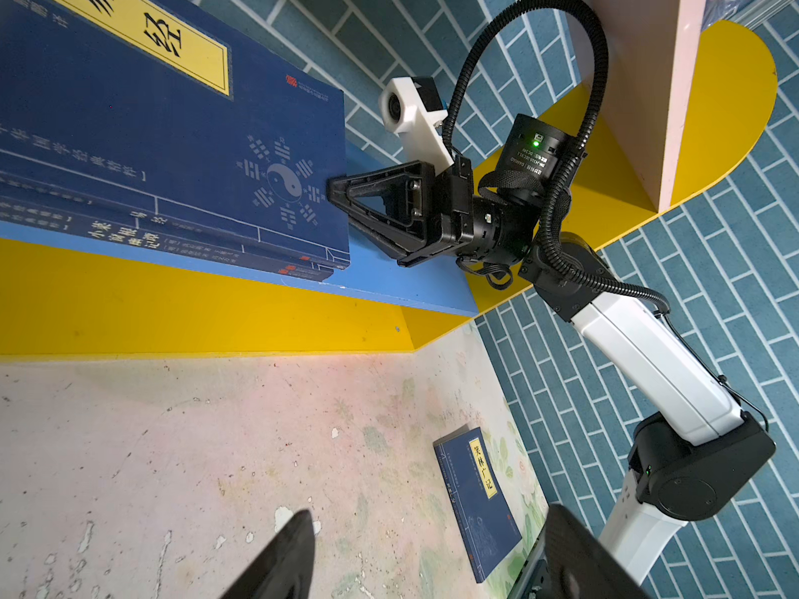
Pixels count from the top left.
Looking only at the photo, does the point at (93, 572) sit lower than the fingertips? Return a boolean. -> true
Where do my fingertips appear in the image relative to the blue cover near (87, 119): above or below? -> below
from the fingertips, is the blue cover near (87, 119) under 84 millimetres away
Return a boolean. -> false
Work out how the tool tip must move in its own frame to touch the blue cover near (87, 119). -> left: 142 millimetres, then up: 98 millimetres, then forward: 105 millimetres
